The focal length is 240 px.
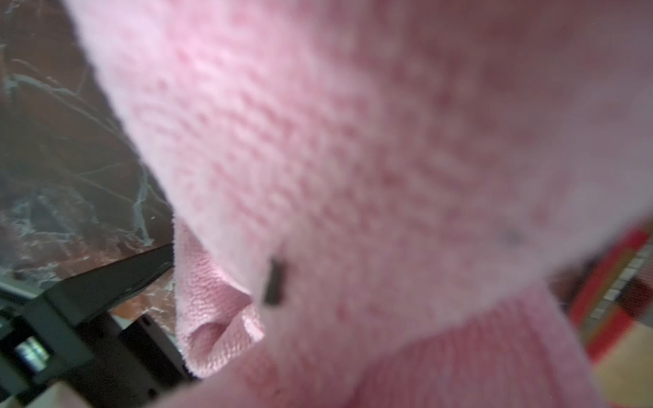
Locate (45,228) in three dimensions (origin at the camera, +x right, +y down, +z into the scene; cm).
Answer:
(-27.3, 2.2, 22.3)

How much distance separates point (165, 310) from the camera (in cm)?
24.7

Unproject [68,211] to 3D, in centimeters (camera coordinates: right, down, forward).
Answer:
(-23.2, 0.6, 20.7)

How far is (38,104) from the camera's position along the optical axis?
0.531 ft

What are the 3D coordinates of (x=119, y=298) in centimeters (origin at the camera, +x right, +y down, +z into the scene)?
(-11.3, 4.8, 12.8)

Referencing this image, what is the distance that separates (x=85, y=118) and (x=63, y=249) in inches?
6.18

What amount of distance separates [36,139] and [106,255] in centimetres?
10.5

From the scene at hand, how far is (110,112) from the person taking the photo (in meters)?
0.15

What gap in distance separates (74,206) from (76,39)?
0.443ft

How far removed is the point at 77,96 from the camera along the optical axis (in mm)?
154

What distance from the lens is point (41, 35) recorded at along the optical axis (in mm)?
139

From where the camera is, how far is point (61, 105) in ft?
0.52

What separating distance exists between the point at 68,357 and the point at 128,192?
115mm

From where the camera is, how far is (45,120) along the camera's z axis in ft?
0.55

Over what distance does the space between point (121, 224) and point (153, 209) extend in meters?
0.04

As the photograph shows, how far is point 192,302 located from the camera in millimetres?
102

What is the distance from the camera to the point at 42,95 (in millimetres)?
158
